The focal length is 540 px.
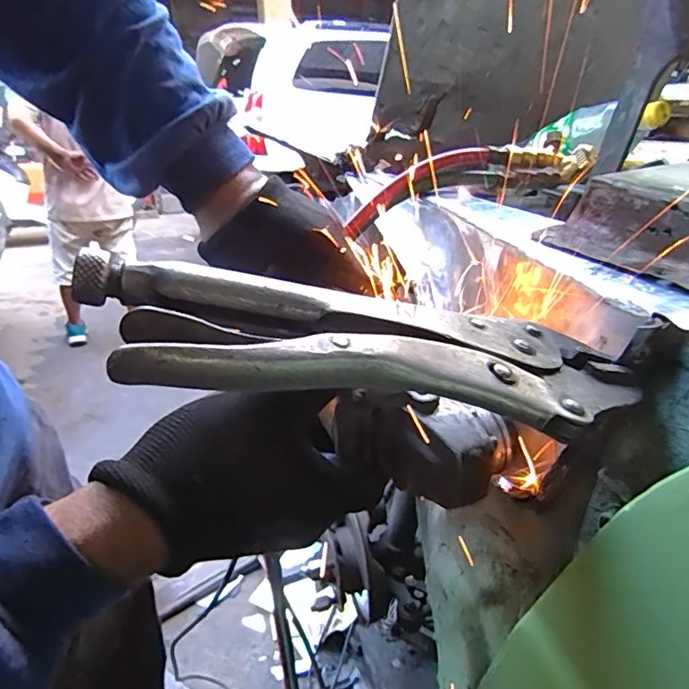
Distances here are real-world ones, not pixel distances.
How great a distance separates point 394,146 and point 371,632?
3.393ft

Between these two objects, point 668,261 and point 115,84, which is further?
point 115,84

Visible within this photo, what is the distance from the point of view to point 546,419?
17.9 cm

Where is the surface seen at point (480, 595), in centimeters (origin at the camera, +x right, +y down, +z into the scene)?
(9.3, 17.3, 36.5)

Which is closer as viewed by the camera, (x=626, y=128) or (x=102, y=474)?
(x=102, y=474)

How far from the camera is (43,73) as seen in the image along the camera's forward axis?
0.36 meters

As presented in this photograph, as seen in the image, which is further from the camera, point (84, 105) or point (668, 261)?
point (84, 105)

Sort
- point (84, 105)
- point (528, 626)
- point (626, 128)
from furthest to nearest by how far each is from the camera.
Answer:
point (84, 105) > point (626, 128) > point (528, 626)

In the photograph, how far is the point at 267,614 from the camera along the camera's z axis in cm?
131.2

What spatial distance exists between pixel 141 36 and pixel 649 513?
0.38 metres

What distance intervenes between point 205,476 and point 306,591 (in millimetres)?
1206

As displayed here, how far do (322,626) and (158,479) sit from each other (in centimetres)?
115.6

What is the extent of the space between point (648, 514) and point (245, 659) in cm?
128.7

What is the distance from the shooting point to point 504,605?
0.34 metres

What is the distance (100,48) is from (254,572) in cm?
136.1

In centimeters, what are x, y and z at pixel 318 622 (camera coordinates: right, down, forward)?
(-6.0, 64.3, 124.1)

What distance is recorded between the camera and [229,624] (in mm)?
1306

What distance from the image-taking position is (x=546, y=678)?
0.19 metres

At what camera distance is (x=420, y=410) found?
272mm

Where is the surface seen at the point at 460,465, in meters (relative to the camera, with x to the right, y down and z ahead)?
(0.056, 0.059, 0.259)

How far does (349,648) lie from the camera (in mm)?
1224

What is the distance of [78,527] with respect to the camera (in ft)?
0.75

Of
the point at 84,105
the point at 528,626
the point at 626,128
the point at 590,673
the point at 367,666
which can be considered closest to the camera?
the point at 590,673
